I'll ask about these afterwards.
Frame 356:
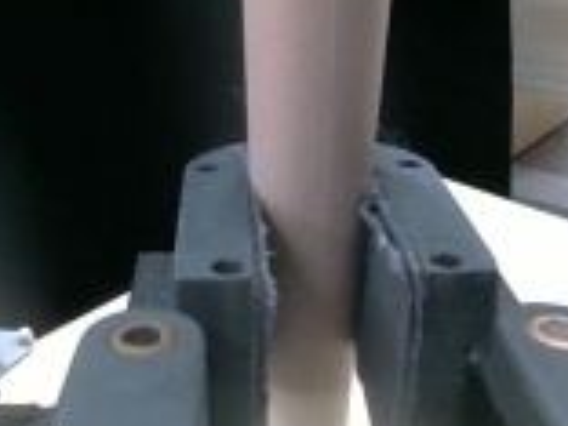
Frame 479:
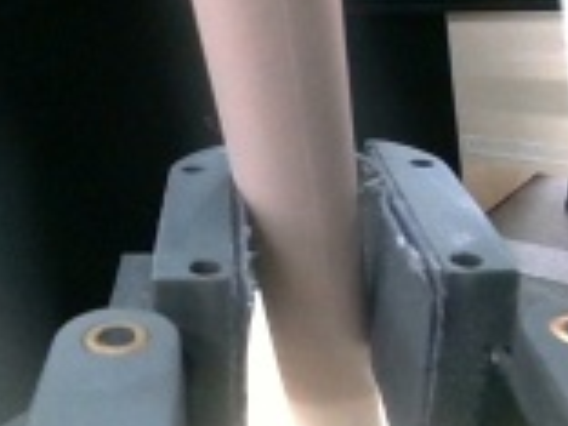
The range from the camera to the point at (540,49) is 1.583 metres.
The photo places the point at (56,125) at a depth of 1.356 metres.
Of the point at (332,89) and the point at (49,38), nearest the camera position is the point at (332,89).
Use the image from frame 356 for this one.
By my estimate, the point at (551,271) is 0.558 metres from the camera.
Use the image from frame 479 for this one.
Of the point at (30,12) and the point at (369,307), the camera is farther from the point at (30,12).
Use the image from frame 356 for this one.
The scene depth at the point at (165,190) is 1.526 metres.
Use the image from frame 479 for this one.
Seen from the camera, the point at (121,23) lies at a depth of 1.406 metres.
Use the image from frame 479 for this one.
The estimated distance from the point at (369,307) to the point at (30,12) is 1.310 metres.
